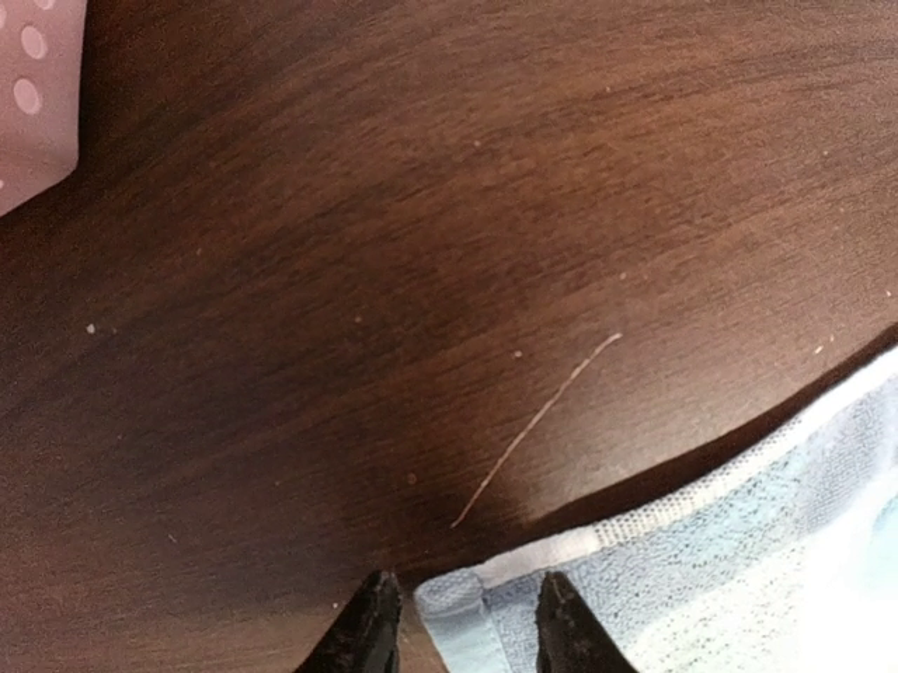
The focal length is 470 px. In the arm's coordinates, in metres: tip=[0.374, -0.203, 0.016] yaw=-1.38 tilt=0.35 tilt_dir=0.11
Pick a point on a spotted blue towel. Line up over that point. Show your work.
Spotted blue towel: at (759, 568)
Going straight down, the gripper lands at: (465, 579)
Offset right in the picture: about 0.081 m
Offset up in the picture: about -0.008 m (measured in the arm's xy plane; from this camera angle, the point appears above the landing spot)
Picture right, in the arm's axes = (cos(yaw), sin(yaw)) = (cos(-1.38), sin(-1.38)) = (0.190, -0.982)
Picture up, in the arm's axes = (-sin(yaw), cos(yaw)) = (0.982, 0.190)
Move = offset right * picture right + offset up * picture up = 0.081 * (0.190, -0.982) + (-0.008) * (0.982, 0.190) = (0.008, -0.081) m
Target = tip + move = (0.374, -0.203) + (0.008, -0.081) = (0.382, -0.284) m
Length of the move = sqrt(0.008^2 + (-0.081)^2) = 0.081 m
Already lined up (within 0.02 m)? 0.081 >= 0.02, so no
